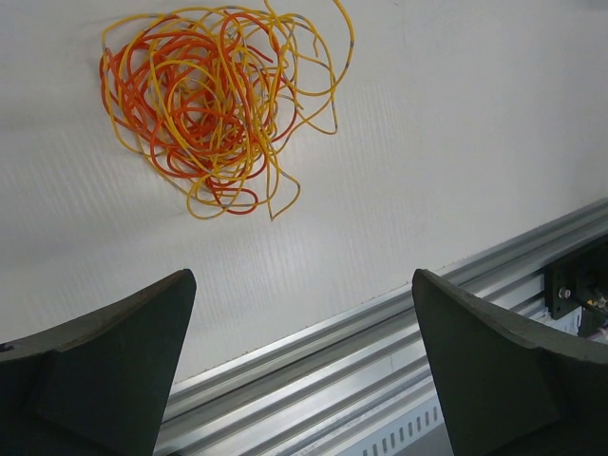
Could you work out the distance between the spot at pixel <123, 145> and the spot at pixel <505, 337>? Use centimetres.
21.6
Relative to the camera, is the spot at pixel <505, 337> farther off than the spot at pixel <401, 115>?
no
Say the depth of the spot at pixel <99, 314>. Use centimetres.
9.6
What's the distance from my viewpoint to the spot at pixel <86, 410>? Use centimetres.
7.8
